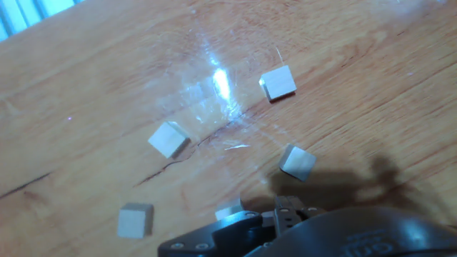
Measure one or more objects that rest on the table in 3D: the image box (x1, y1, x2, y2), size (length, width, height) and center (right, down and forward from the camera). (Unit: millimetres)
white wooden cube: [117, 203, 154, 238], [34, 33, 32], [-103, 103, 371] mm
white wooden cube: [149, 121, 190, 158], [33, 31, 30], [-66, 13, 370] mm
white wooden cube: [279, 144, 316, 181], [32, 31, 28], [77, 38, 367] mm

